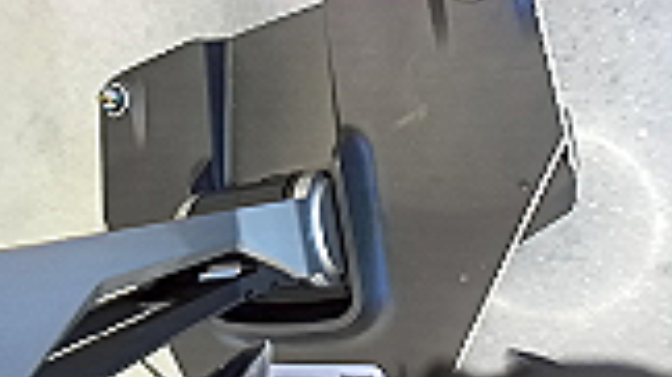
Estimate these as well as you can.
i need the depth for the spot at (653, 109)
About 564 mm.
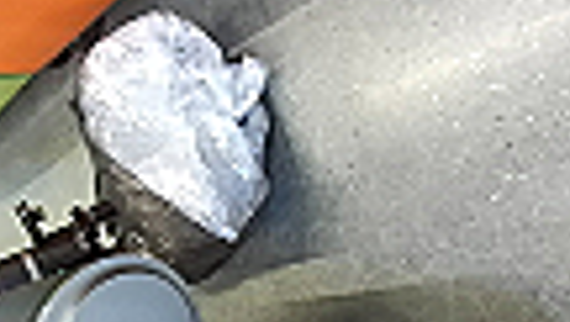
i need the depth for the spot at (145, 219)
About 563 mm.
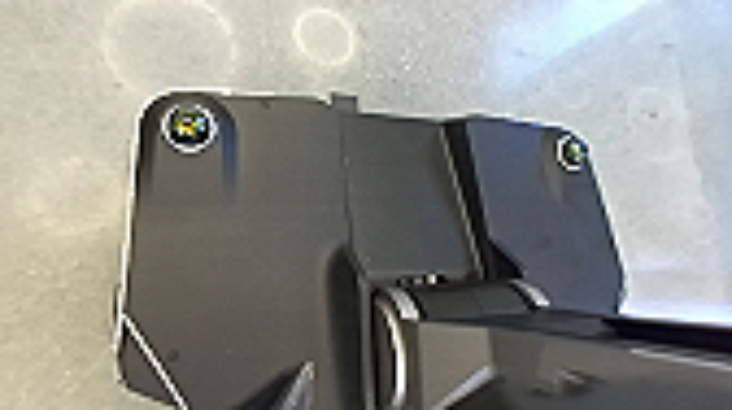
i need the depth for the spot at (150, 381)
About 370 mm.
